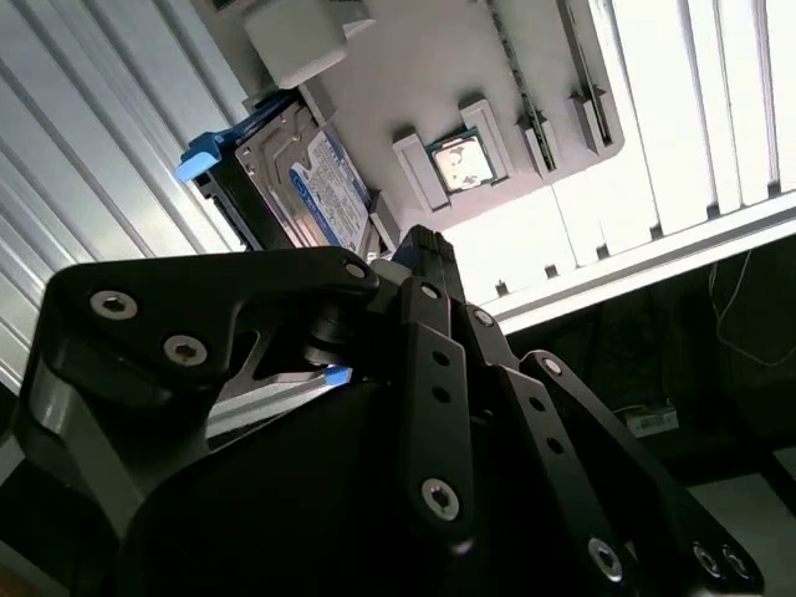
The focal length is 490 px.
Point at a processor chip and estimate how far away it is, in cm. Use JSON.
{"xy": [460, 158], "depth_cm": 32.1}
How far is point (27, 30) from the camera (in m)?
0.306
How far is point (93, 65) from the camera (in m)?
0.315
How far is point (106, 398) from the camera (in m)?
0.069
